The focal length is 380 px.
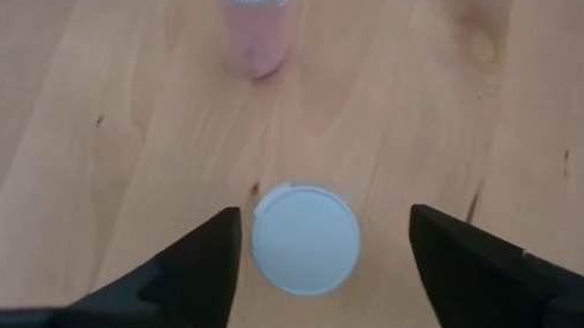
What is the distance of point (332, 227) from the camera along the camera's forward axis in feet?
0.29

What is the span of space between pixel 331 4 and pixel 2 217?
158mm

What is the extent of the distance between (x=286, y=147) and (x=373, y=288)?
6.5 centimetres

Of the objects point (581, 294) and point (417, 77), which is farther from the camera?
point (417, 77)

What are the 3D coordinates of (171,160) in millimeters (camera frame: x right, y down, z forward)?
(-48, -1, 150)

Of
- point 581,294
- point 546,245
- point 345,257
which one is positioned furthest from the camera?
point 546,245

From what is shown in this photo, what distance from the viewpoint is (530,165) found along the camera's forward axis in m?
0.16

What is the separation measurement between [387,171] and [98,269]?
0.388 feet

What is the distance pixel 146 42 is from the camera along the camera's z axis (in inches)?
6.21

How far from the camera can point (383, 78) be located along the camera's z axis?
160 mm

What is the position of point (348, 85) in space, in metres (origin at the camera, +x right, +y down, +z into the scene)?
(0.024, -0.033, 0.159)

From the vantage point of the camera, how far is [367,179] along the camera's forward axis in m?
0.15

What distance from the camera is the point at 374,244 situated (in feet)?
0.49

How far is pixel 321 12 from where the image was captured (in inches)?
6.44

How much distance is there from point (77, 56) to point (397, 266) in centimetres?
15.6

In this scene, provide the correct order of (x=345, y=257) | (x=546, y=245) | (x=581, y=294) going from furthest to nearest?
(x=546, y=245), (x=345, y=257), (x=581, y=294)

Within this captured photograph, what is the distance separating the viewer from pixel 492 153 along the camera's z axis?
15.7cm

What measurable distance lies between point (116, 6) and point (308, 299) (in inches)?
5.72

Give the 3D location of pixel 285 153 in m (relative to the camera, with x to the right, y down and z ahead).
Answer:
(-0.003, -0.004, 0.153)

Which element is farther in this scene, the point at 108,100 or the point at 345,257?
the point at 108,100

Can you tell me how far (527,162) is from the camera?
15.7 cm

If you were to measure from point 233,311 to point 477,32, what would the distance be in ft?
0.51

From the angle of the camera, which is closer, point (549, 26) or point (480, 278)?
point (480, 278)
